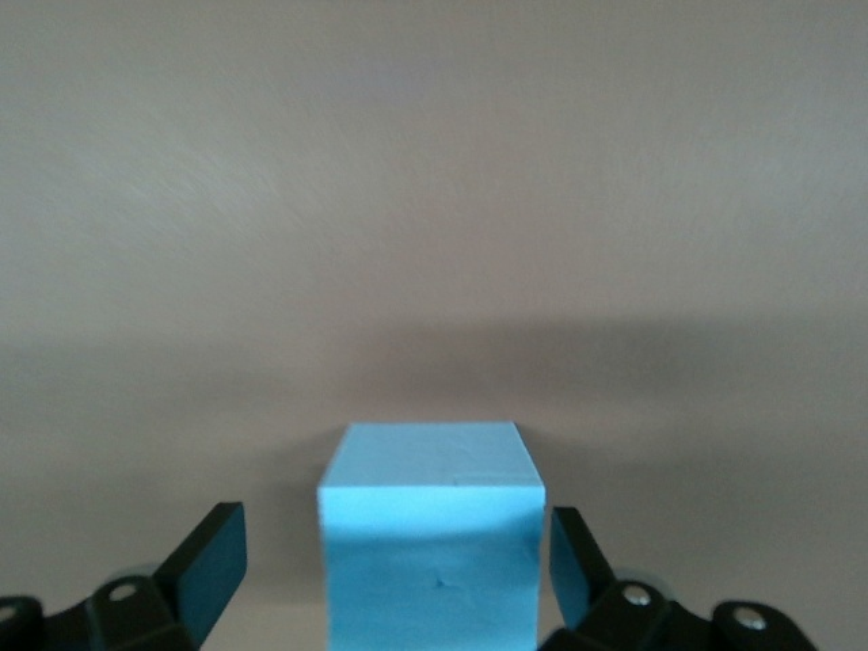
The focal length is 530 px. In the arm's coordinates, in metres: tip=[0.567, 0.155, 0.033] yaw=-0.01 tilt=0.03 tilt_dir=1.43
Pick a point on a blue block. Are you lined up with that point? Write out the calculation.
Blue block: at (431, 507)
Spot straight below the gripper: (402, 518)
Offset right in the image ≈ 0.010 m
Offset up in the image ≈ 0.011 m
Image right, in the arm's axes = (cos(yaw), sin(yaw)) = (cos(-0.01), sin(-0.01)) = (1.000, -0.010)
Image up, in the arm's axes = (-sin(yaw), cos(yaw)) = (0.010, 1.000)
Move = offset right · image right + offset up · image up = 0.010 · (1.000, -0.010) + 0.011 · (0.010, 1.000) = (0.010, 0.011) m
Goal = tip + move = (0.567, 0.155) + (0.010, 0.011) = (0.577, 0.166) m
Length of the move = √(0.010² + 0.011²) = 0.015 m
Lined up (within 0.02 m)? 0.015 < 0.02, so yes
